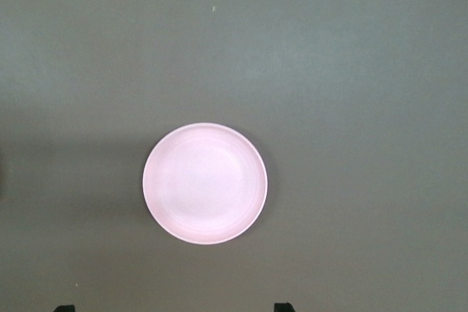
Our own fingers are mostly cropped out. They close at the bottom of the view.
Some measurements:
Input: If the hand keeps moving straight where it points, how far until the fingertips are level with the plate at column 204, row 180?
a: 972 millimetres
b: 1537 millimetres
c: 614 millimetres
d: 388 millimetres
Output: d
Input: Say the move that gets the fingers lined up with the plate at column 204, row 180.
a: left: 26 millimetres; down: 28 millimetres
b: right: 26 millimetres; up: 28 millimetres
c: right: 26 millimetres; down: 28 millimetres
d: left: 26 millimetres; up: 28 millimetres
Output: b
